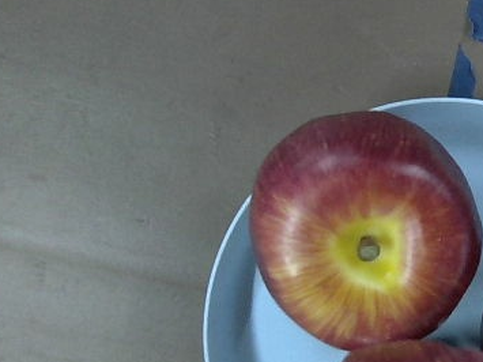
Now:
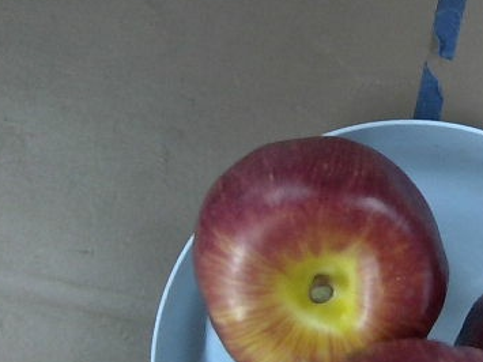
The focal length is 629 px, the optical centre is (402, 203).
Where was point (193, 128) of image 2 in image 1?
[242, 106]
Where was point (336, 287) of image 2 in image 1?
[382, 247]
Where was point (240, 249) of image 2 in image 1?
[296, 210]
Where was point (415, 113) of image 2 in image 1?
[449, 92]
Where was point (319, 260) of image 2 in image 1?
[367, 222]
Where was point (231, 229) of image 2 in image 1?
[289, 192]
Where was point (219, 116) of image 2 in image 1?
[266, 94]
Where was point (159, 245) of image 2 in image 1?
[210, 215]
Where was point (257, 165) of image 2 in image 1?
[311, 135]
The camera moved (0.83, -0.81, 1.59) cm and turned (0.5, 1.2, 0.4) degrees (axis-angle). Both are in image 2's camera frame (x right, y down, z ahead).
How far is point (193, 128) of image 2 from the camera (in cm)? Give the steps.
Same point in image 1: (242, 106)
Lens distortion: small
Corrected for the turn = (242, 106) rotated by (-0.5, -1.2, -0.4) degrees = (227, 112)
Shift in x = 227 - 193 = 34 px
Pixels from centre = 227 - 402 = -175 px
Depth = (focal length * move right - pixels from centre * move ahead) / shift = (629 * 0.83 - (-175) * 1.59) / 34 = (522.07 - (-278.25)) / 34 = 800.32 / 34 = 23.5 cm
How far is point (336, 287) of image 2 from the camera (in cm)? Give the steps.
Same point in image 1: (382, 247)
Lens distortion: small
Corrected for the turn = (382, 247) rotated by (-0.5, -1.2, -0.4) degrees = (369, 253)
Shift in y = 253 - 287 = -34 px
Pixels from centre = 253 - 203 = 50 px
Depth = (focal length * move down - pixels from centre * move ahead) / shift = (629 * (-0.81) - 50 * 1.59) / (-34) = (-509.49 - 79.5) / (-34) = -588.99 / (-34) = 17.3 cm
